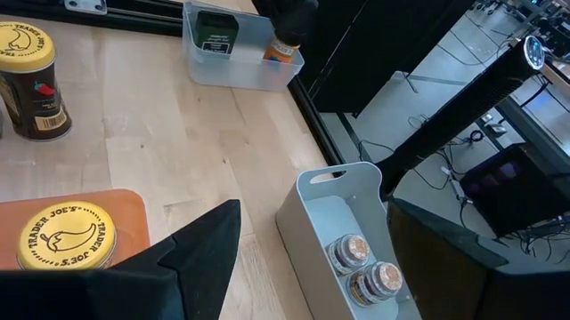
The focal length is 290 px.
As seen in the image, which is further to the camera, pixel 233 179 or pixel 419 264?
pixel 233 179

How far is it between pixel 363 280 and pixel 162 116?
0.33m

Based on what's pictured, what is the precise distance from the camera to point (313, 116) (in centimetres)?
49.5

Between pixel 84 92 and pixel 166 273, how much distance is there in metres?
0.40

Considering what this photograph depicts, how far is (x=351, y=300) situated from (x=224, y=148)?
0.25m

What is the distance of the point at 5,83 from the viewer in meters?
0.25

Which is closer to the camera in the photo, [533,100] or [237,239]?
[237,239]

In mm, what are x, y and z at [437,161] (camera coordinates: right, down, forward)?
(1182, 0, 2265)

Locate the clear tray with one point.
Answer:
[233, 54]

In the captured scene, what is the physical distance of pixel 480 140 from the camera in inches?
108.69

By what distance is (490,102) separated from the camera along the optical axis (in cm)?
121.6

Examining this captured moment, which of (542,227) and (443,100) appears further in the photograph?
(443,100)

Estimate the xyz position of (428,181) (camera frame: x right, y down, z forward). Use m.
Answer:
(1.007, 0.146, 2.052)

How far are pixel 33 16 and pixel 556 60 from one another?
111.81 inches

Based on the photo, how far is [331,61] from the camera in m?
1.53

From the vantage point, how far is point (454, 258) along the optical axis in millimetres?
69

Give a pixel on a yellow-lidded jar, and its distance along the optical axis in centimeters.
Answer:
(61, 236), 17.3 centimeters

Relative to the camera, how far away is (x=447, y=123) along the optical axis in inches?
52.79

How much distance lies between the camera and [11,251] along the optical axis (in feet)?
0.72
